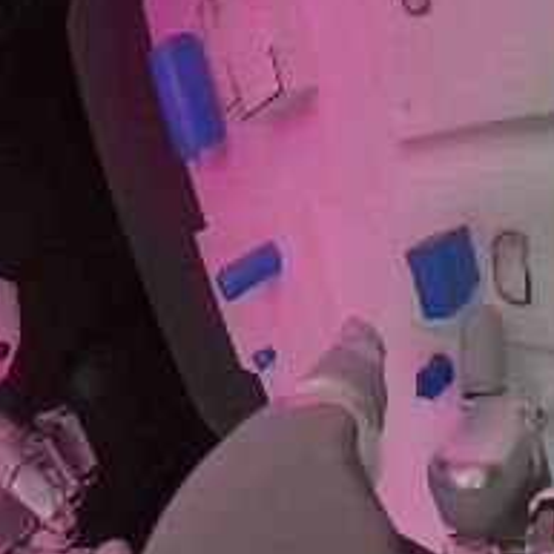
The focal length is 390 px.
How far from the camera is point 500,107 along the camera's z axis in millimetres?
110

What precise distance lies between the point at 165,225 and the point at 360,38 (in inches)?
9.96

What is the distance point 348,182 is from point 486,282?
0.075m

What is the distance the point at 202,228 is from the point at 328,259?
13.5 centimetres

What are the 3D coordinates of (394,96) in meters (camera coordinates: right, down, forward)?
(0.039, -0.056, 0.142)

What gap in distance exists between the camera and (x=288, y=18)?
172mm

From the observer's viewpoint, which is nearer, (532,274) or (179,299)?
(532,274)

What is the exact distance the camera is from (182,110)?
0.227 meters

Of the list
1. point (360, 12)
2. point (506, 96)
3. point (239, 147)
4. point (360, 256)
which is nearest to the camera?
point (506, 96)

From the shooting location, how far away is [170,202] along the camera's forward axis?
13.44 inches

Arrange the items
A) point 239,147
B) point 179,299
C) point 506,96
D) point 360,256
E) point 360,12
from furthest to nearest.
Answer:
point 179,299 > point 239,147 > point 360,256 > point 360,12 > point 506,96

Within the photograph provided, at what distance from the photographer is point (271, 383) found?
0.943 ft

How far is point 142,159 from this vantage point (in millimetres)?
361

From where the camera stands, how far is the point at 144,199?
0.384 m

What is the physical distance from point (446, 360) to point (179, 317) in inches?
12.35

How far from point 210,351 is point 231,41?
0.250 m

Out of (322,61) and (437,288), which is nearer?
(437,288)

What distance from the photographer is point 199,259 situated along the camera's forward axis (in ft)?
1.107

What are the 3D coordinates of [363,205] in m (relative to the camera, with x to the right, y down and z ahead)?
(0.037, -0.027, 0.179)

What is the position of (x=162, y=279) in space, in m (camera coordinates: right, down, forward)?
(-0.120, -0.002, 0.424)

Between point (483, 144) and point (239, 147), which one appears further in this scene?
point (239, 147)

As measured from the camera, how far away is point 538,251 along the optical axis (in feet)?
0.366

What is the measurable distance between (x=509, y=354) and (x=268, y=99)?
0.449 ft
